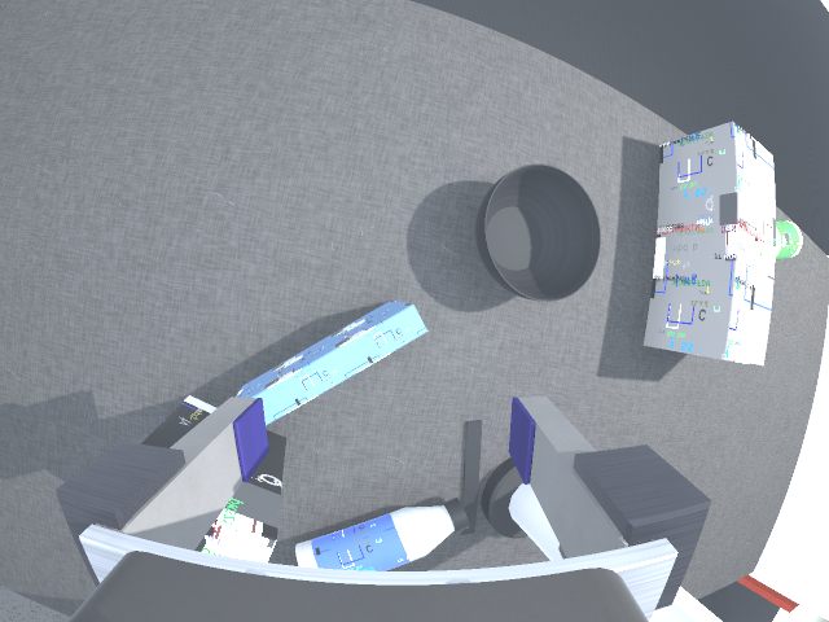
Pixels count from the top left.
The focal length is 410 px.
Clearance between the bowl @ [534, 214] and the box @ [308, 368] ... 3 in
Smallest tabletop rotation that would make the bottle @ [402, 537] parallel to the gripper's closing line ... 16 degrees
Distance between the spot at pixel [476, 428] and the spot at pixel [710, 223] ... 12 in
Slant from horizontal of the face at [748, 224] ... 0 degrees
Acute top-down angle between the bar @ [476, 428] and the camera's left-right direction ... 90 degrees
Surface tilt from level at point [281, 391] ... 1 degree
